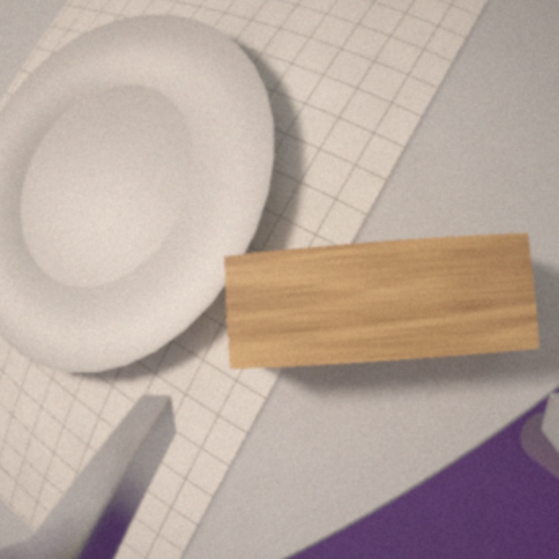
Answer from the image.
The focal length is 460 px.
What's nearer the camera in this picture, the plate at x=117, y=190 or the block at x=381, y=301? Reply in plain English. -> Between the plate at x=117, y=190 and the block at x=381, y=301, the one that comes first in depth is the block.
I need to know: is pixel x=62, y=239 over 14 cm from the camera? Answer yes or no. -> Yes
In terms of depth, which comes first from the camera: pixel x=329, y=548 or pixel x=121, y=400? Reply in plain English. -> Of the two, pixel x=329, y=548 and pixel x=121, y=400, the one nearest the camera is pixel x=121, y=400.
